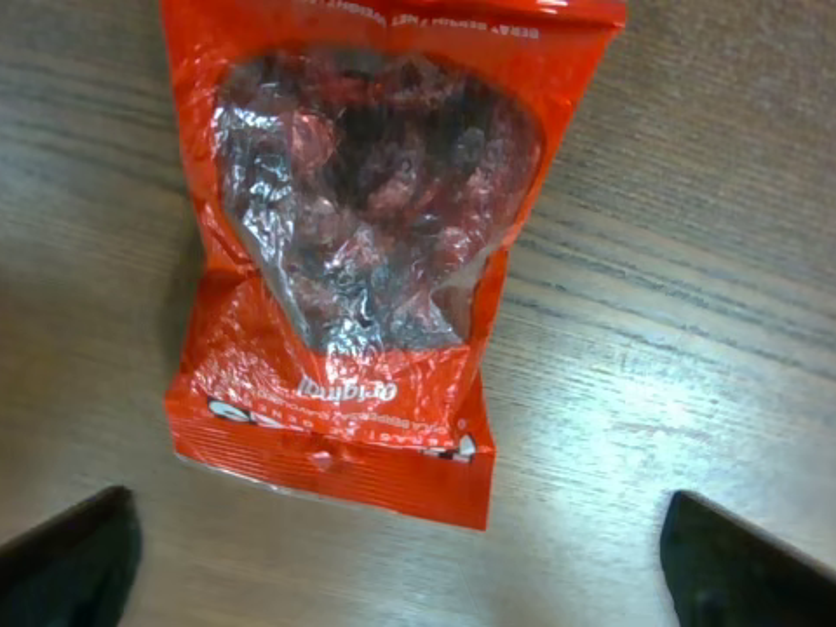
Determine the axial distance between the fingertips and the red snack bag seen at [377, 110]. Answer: 2.7 inches
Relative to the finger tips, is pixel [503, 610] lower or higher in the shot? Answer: Lower
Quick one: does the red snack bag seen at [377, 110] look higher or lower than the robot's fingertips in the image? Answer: Higher
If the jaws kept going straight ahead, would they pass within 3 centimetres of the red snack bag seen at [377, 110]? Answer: Nope
